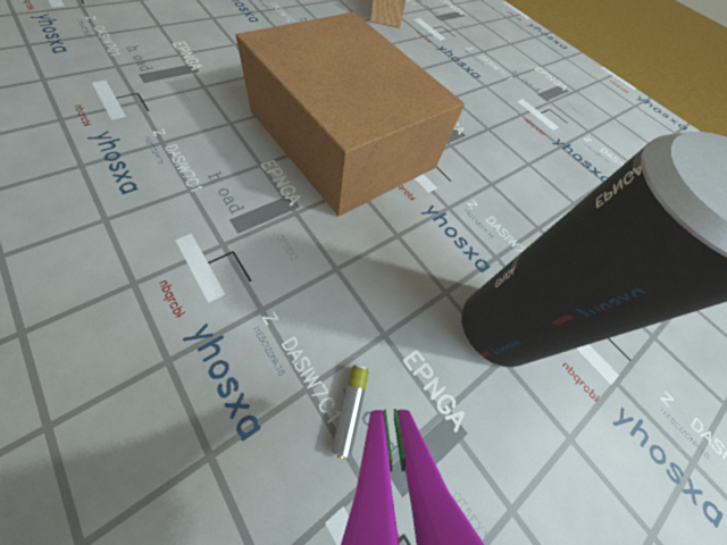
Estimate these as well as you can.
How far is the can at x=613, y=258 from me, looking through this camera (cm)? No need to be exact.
10
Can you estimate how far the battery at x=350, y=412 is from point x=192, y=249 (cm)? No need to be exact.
14
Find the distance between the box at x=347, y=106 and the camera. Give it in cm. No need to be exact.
19
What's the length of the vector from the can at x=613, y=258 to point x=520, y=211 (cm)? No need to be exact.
17
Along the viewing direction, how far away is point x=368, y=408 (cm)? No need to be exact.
17
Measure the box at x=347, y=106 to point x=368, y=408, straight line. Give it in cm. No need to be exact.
18
